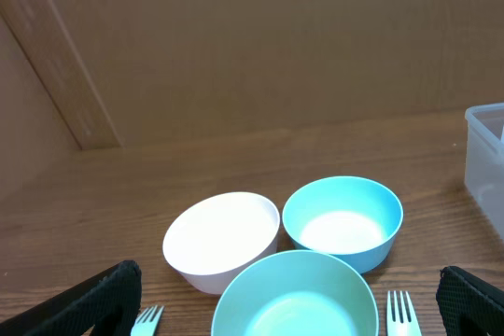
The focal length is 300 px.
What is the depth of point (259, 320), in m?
0.258
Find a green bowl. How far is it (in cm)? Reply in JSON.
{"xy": [301, 294], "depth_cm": 27.3}
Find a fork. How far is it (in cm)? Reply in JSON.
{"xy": [147, 321], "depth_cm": 27.0}
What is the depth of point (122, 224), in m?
0.418
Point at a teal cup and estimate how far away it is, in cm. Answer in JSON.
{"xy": [343, 210], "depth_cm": 37.0}
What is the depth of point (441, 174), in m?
0.413
